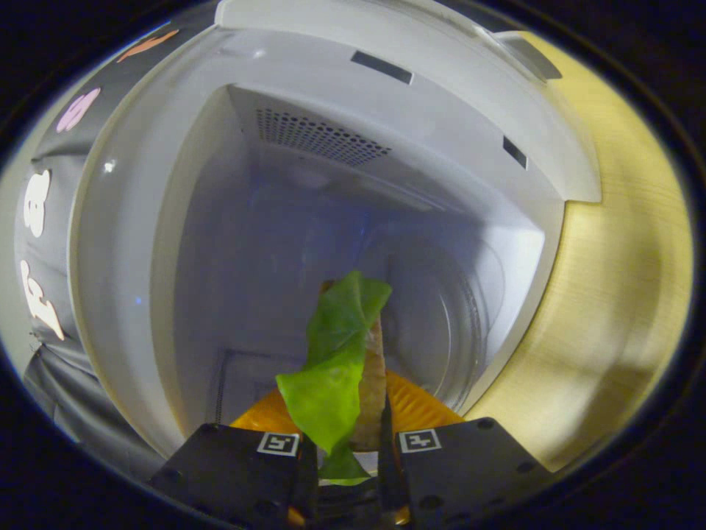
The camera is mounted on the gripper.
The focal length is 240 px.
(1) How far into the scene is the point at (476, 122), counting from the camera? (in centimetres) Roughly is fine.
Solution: The camera is 7 cm from the point at (476, 122).
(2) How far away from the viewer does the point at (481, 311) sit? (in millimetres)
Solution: I'd estimate 151 mm.
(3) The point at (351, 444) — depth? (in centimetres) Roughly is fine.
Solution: 7 cm from the camera.
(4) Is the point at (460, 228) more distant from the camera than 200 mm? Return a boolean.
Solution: False
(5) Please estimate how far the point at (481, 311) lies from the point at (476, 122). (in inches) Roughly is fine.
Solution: About 5 in apart.
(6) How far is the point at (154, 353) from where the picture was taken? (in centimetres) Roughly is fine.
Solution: 6 cm, roughly.
